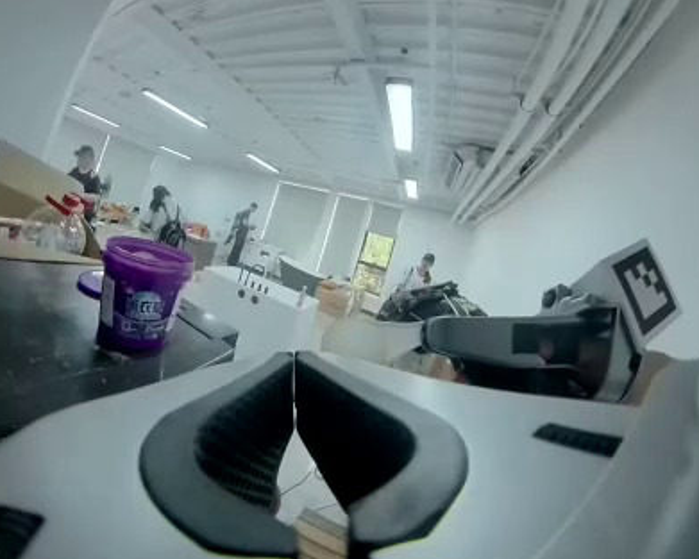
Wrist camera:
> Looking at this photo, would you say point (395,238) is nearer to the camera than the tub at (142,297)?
Nope
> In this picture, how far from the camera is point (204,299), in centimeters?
297.4 centimeters
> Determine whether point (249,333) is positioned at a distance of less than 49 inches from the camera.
Nope
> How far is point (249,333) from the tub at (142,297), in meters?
2.767 meters
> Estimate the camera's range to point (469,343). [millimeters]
182 millimeters
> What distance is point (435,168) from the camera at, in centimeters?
370.7 centimeters
